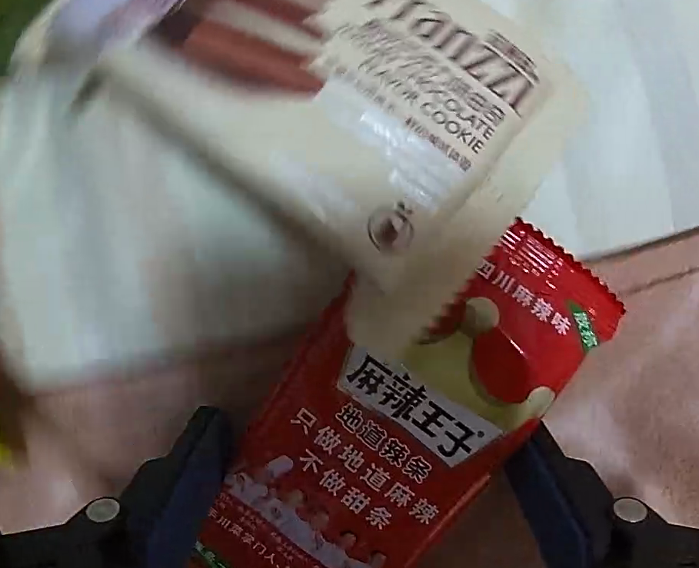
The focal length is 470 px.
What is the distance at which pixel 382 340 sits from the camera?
8.9 centimetres

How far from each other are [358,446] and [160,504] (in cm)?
4.0

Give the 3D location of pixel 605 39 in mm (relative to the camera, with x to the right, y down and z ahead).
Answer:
(62, -60, 92)

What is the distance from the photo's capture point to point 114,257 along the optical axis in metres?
0.10

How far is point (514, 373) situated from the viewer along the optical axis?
3.28 inches

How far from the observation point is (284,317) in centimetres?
10.1

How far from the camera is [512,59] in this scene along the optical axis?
8.9 centimetres

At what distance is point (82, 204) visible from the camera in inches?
4.11

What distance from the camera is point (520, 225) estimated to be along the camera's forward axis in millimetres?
87

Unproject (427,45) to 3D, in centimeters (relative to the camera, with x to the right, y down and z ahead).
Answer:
(1.6, -4.9, 8.9)

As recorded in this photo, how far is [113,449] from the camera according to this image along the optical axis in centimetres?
10.3

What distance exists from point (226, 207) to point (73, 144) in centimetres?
4.9

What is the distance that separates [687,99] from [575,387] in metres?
0.08

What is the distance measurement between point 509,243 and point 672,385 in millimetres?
54

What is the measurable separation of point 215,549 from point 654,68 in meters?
0.16

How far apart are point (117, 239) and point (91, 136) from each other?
2.9cm

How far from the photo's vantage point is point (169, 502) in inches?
2.78

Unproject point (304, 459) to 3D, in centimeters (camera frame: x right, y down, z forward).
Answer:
(-0.9, 3.6, 9.2)
